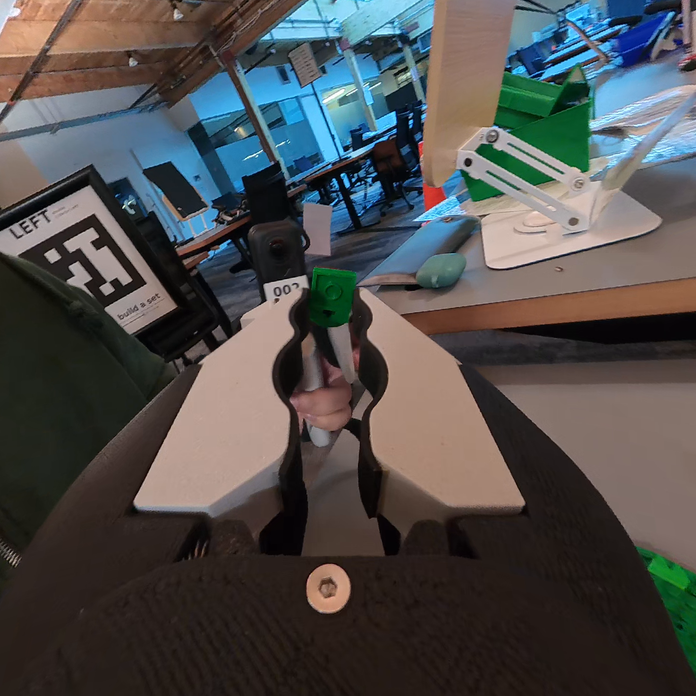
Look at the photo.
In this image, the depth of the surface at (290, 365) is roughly 0.102 m.
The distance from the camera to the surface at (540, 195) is 0.418 m.
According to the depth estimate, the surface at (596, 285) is 0.345 m from the camera.
